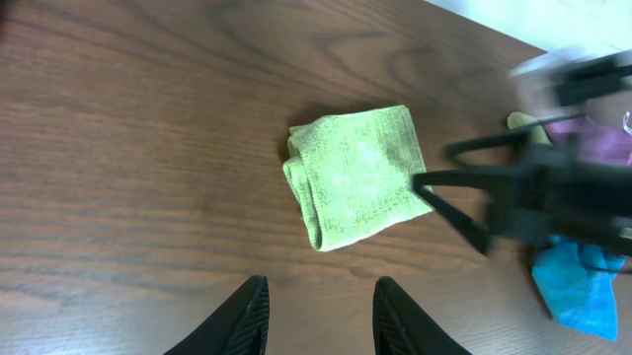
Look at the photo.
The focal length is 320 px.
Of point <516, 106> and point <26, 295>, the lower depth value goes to point <26, 295>.
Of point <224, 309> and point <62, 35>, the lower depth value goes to point <224, 309>.
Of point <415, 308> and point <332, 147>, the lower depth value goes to point <415, 308>.
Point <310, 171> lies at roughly 28.2 cm from the camera.
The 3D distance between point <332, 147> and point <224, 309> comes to 23.2 cm.
